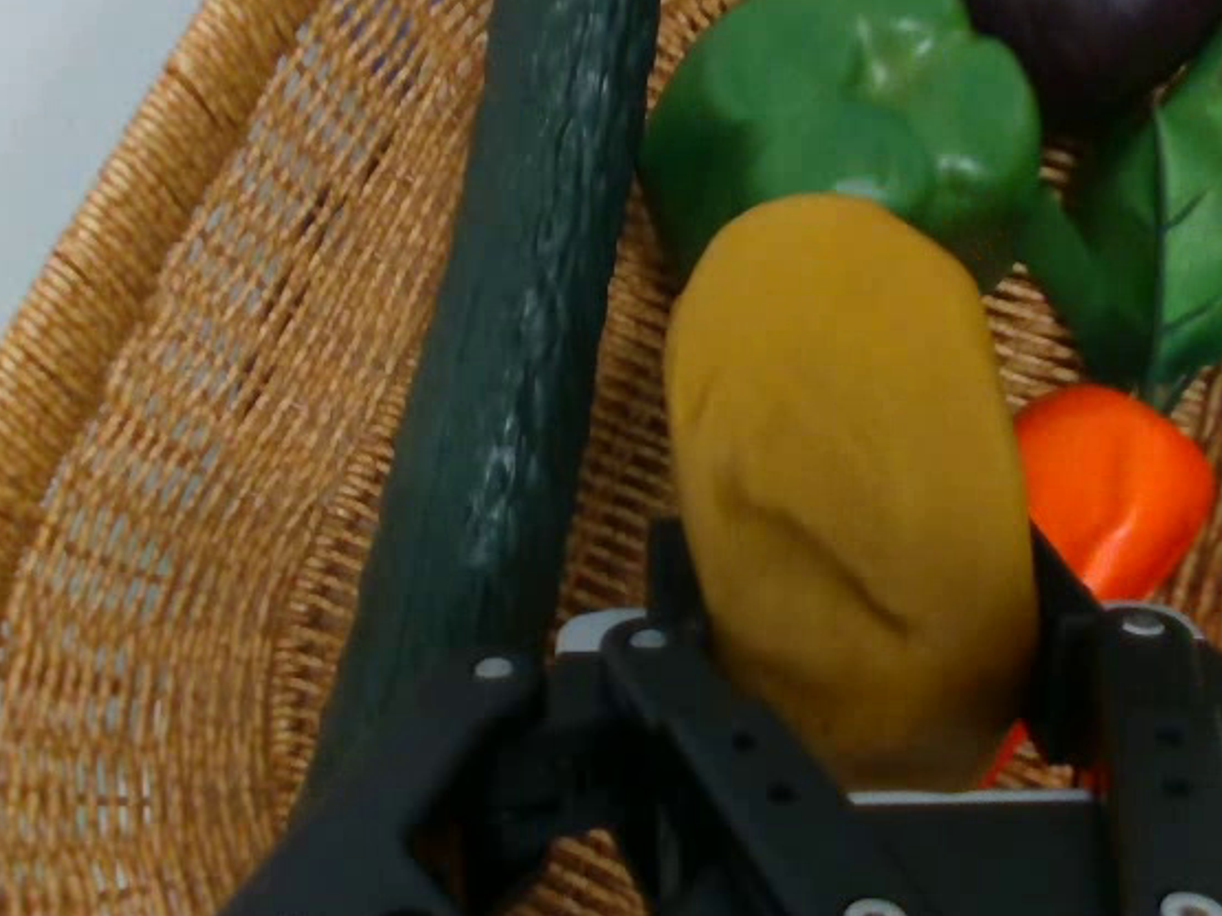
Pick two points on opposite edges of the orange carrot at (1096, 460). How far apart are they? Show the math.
Real size ≈ 3.9 cm
Endpoints: (1044, 398), (1179, 560)
Size in the image = √((1179 - 1044)² + (560 - 398)²) = 211 px
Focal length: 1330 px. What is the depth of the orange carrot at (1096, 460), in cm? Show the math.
Distance = focal length · real size / size in the image = 1330 · 3.9 / 211 = 24.6 cm
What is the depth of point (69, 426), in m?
0.289
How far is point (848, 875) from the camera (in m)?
0.100
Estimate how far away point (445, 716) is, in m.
0.133
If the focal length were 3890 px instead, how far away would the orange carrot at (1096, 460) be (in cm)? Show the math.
Distance = focal length · real size / size in the image = 3890 · 3.9 / 211 = 71.9 cm
